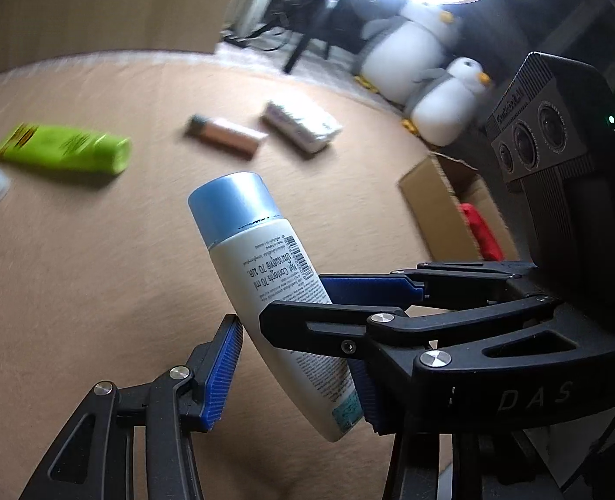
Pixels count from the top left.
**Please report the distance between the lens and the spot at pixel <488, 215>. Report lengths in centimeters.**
36.3

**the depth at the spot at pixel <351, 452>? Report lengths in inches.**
6.2

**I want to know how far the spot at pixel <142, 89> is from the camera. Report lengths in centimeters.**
20.8

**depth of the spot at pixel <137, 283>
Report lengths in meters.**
0.144

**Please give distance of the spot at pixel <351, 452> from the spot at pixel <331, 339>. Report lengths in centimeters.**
14.9

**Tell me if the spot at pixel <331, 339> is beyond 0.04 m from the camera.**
yes

